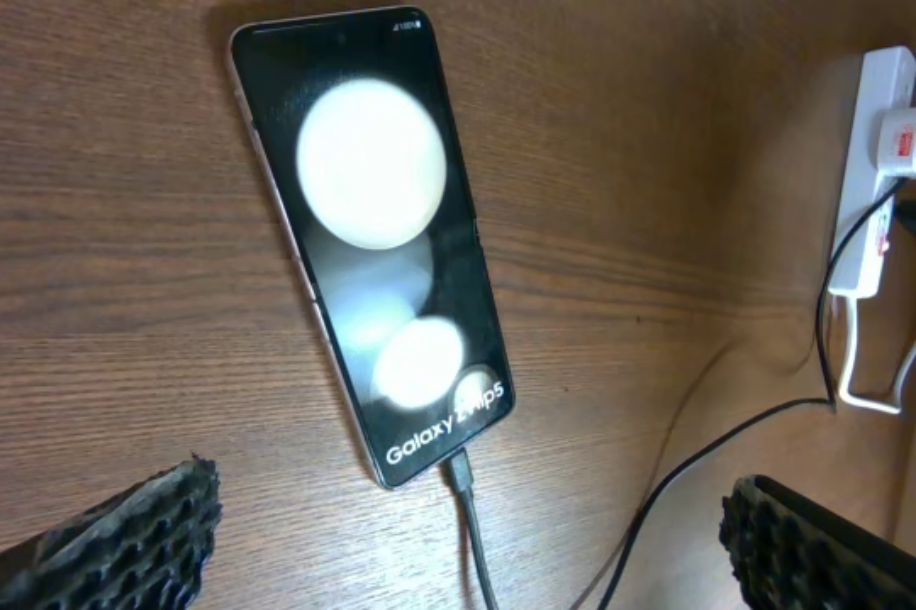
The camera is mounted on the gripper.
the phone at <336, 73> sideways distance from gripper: 4.6cm to the left
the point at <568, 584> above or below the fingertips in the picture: below
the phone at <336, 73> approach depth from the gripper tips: 11.8cm
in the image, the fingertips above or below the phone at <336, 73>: below
